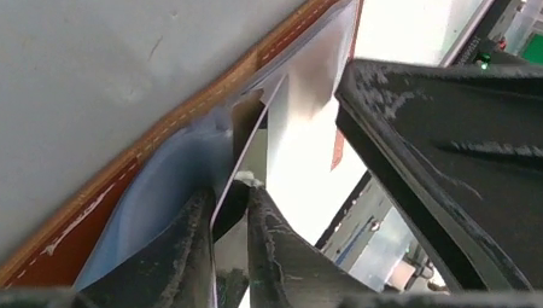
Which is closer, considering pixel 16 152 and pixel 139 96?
pixel 16 152

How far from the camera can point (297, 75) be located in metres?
0.159

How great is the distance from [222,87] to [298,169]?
88mm

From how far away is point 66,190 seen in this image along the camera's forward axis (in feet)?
0.343

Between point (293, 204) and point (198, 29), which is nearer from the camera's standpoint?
point (198, 29)

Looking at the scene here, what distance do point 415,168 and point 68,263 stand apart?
0.303 feet

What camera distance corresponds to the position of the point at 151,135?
11.8 centimetres

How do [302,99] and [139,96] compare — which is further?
[302,99]

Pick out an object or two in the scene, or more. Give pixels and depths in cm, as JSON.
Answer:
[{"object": "open card holder", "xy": [70, 243], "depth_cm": 10.9}, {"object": "credit card", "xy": [251, 134], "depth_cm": 14.8}]

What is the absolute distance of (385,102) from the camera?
0.509 feet

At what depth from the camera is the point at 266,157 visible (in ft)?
0.534

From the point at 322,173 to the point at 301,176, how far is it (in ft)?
0.097

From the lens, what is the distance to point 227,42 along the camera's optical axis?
5.00 inches

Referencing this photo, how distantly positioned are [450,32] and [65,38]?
0.299 m

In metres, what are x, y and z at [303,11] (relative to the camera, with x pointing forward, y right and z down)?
(0.148, 0.009, -0.041)

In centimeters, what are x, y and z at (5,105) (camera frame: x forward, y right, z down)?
(8.1, -4.4, -0.8)

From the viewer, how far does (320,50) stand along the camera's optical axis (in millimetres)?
164

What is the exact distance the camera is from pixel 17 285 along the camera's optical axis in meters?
0.102
